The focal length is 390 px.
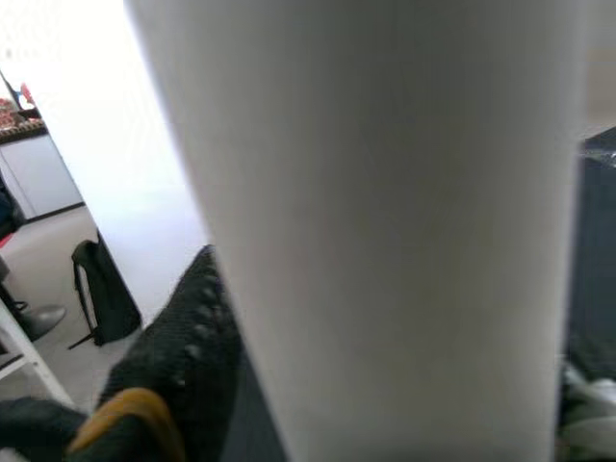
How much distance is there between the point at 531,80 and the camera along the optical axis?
4.9 cm

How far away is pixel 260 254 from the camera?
62 millimetres

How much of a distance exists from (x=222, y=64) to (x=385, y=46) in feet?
0.070

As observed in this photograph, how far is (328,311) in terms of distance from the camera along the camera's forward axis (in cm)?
6.0

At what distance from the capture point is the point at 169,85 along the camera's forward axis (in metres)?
0.060

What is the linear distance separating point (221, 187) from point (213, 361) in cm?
3.0

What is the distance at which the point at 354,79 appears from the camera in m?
0.047

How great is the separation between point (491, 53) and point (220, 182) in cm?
4.0

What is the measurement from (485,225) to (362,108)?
24 millimetres

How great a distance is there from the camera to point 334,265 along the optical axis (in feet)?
0.184

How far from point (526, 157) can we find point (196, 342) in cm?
5.7

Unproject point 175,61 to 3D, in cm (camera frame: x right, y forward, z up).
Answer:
(-2.0, 5.7, 2.5)

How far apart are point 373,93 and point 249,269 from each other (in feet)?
0.112

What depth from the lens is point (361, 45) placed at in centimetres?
4.6

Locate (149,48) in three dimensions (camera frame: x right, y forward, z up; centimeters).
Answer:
(-2.5, 5.9, 2.8)

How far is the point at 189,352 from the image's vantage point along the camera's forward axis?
0.212ft

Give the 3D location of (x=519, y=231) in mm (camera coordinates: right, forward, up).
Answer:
(30, 56, 0)

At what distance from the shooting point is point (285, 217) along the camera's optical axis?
0.183 feet
